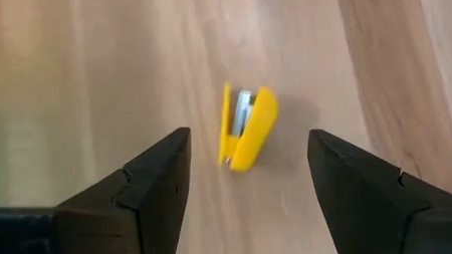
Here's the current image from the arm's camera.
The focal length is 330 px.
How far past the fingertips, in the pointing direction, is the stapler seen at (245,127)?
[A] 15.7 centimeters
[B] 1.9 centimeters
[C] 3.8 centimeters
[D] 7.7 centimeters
[C] 3.8 centimeters
